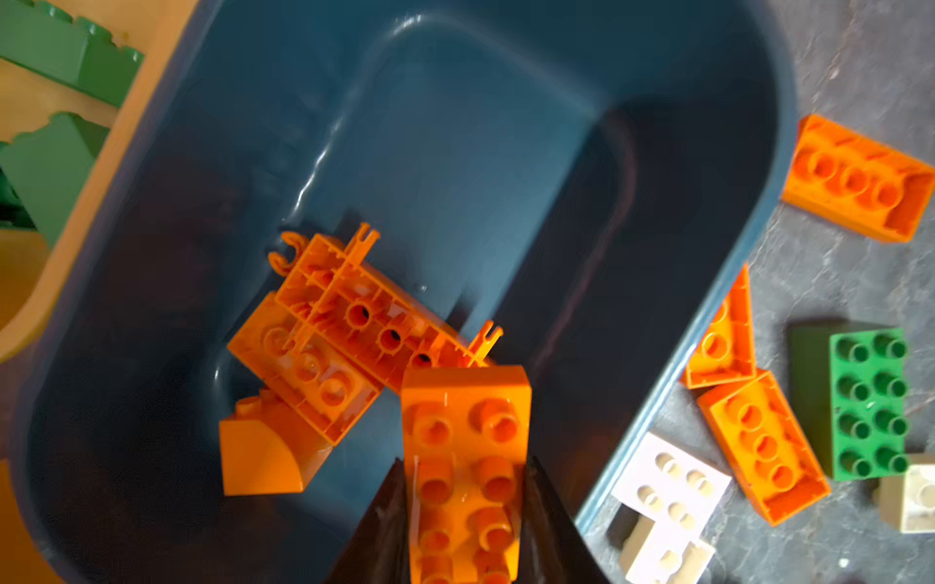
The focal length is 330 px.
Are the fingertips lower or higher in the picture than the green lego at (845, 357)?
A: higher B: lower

B

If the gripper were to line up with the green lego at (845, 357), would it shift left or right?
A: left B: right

B

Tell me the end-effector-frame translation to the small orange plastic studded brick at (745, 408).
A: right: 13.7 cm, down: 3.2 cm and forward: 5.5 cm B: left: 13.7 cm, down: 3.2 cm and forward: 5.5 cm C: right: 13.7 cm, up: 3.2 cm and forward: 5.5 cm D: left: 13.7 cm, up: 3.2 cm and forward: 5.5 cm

A

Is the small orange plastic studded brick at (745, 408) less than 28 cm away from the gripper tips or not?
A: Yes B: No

A

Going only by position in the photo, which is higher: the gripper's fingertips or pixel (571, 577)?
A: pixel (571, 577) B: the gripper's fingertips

B

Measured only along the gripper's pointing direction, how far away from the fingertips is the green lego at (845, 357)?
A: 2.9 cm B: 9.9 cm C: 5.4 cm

C

